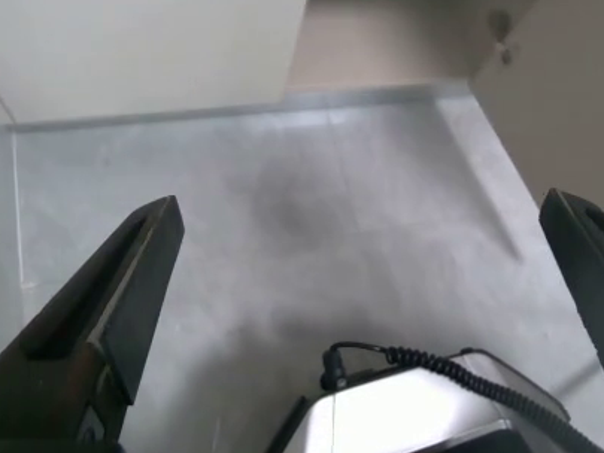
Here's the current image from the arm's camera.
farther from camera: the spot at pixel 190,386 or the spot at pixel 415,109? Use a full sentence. Of the spot at pixel 190,386 and the spot at pixel 415,109, the one with the larger depth is the spot at pixel 415,109.
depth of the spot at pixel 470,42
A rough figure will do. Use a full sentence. In camera coordinates, the spot at pixel 470,42 has a depth of 92 centimeters.
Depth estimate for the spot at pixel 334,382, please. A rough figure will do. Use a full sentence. In camera coordinates, the spot at pixel 334,382 has a depth of 57 centimeters.
